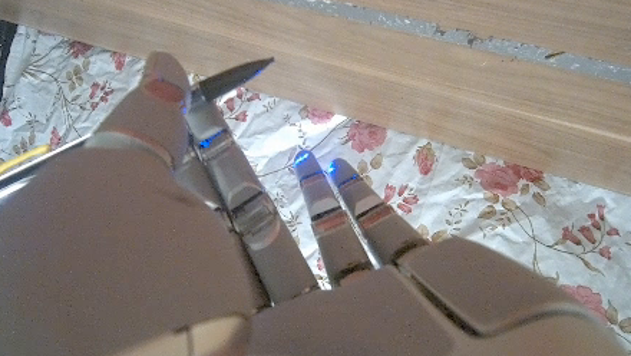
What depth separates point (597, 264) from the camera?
0.469 meters

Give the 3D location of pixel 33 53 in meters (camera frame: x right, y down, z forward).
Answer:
(-0.562, -0.225, 0.630)

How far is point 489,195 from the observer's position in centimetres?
49.6

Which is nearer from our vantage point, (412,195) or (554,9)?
(554,9)

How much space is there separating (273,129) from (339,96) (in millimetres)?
137

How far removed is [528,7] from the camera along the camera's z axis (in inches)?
8.93

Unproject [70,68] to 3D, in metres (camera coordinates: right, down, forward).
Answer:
(-0.476, -0.194, 0.616)

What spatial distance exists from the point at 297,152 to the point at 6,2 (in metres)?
0.527

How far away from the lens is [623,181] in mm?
452

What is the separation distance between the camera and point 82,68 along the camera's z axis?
2.006ft

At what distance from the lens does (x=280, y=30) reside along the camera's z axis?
0.345 m

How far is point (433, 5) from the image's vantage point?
0.815 ft

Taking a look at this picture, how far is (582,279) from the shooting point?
460 millimetres

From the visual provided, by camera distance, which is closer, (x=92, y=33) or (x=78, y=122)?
(x=92, y=33)

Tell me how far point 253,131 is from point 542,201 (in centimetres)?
45.6

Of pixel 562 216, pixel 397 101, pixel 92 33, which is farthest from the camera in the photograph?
pixel 92 33

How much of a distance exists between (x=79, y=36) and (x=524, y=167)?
30.21 inches
